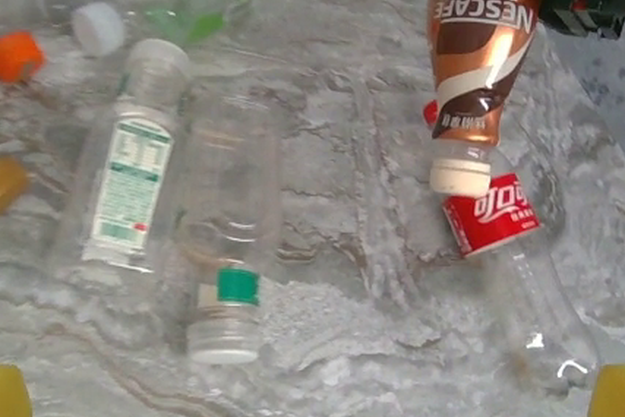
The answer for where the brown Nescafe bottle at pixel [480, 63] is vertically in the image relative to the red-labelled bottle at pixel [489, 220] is up.
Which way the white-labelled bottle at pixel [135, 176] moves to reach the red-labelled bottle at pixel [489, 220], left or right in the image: right.
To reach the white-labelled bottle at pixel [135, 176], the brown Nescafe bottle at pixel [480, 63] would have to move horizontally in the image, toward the left.
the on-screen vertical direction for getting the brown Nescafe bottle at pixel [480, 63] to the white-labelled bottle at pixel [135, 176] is down
